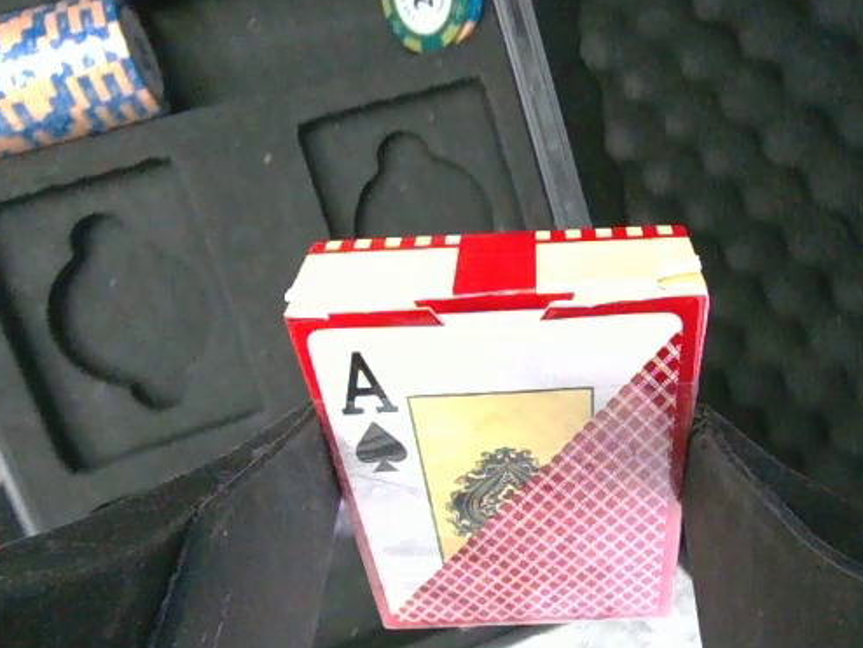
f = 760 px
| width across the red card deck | 6.2 centimeters. |
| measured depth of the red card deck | 11.8 centimeters. |
